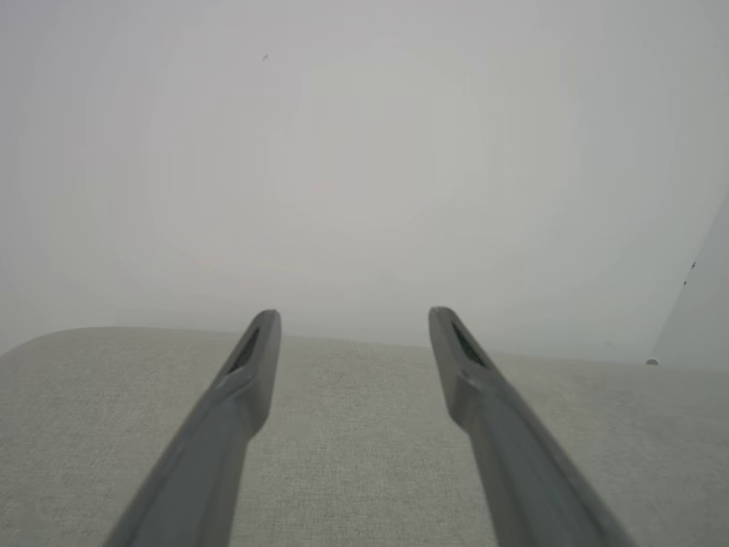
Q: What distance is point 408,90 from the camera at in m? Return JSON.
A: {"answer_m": 0.507}
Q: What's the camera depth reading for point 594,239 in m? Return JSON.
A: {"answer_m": 0.645}
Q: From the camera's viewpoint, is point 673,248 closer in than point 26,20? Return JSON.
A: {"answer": false}
